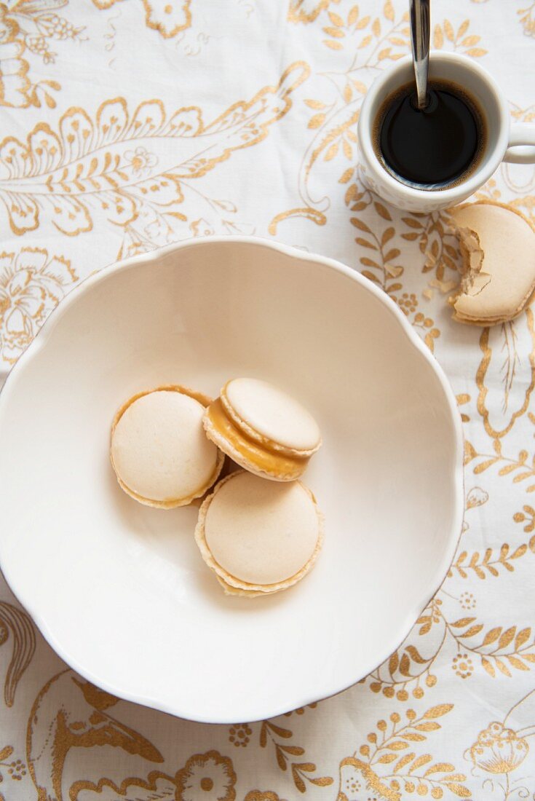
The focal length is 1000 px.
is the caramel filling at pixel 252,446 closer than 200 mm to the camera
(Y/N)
N
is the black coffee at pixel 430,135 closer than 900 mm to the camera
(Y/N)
Y
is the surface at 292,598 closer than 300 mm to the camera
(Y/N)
N
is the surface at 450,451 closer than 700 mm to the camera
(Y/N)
Y
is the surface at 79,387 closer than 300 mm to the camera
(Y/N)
N
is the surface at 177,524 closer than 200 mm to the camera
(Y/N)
N
